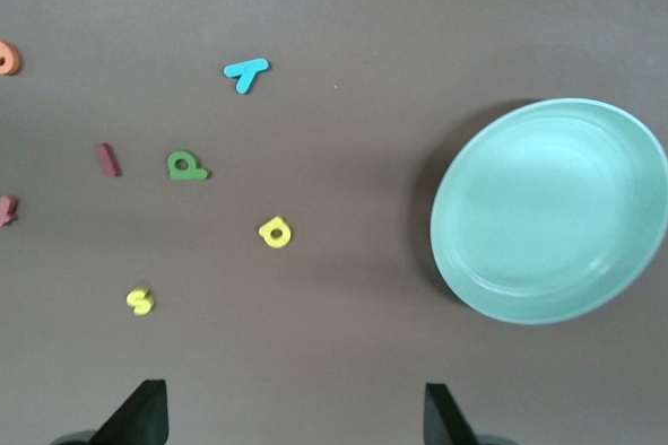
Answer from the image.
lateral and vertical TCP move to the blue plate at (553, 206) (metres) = 0.210 to the right, 0.058 up
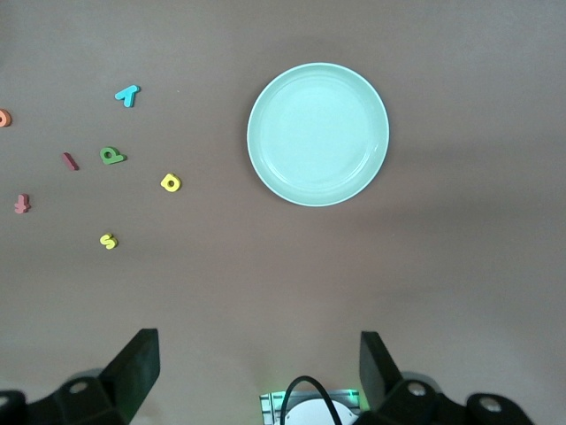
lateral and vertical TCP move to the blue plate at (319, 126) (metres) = 0.064 to the right, 0.146 up
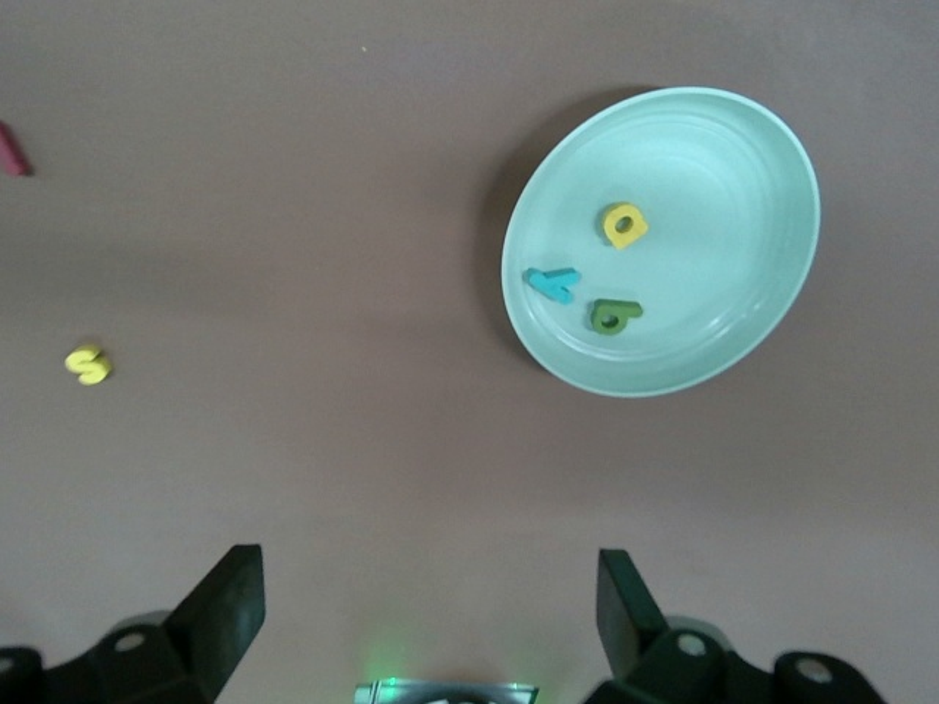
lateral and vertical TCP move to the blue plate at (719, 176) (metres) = 0.163 to the right, 0.146 up
